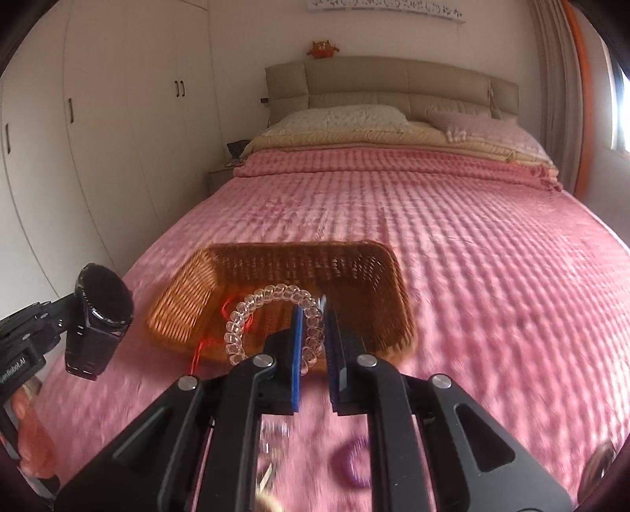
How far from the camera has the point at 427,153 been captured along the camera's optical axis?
932mm

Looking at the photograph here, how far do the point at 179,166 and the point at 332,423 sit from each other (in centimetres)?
164.8

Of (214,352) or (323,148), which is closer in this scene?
(214,352)

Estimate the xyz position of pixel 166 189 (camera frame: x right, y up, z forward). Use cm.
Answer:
(-91.2, 41.1, 126.4)

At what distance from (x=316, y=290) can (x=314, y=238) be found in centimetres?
15.4

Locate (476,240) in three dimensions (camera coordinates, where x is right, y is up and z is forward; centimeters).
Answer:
(33.1, 3.2, 41.7)

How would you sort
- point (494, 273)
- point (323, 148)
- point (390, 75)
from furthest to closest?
point (390, 75), point (323, 148), point (494, 273)

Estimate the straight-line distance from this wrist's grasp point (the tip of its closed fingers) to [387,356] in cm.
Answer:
9.3

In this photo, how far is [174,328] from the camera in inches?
10.17

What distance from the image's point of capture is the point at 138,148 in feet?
3.208

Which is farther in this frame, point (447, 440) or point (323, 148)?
point (323, 148)

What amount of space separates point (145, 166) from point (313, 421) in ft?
4.745

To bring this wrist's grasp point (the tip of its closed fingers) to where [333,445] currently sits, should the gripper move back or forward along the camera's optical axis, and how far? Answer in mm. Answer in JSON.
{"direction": "forward", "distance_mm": 41}

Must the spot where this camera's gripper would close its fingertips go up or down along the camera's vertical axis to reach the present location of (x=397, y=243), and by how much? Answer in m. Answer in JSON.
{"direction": "up", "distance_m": 0.059}

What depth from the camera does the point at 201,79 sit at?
4.429 feet

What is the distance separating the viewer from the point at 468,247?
0.397 m

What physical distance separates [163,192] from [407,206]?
4.466 feet

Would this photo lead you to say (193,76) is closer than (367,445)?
No

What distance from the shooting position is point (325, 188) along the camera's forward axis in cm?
70.3

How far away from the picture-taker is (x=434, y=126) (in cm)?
102.0

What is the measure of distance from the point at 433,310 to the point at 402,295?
92mm

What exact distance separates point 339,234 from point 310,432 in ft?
1.176

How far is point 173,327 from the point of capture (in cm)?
25.8

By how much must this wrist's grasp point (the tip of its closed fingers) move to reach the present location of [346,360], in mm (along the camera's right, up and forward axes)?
(11, -2, -46)

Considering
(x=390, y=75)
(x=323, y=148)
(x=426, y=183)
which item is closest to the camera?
(x=426, y=183)

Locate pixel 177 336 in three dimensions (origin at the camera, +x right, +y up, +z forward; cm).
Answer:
(-17.2, -10.2, 25.9)

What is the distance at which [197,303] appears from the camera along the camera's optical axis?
31.5cm
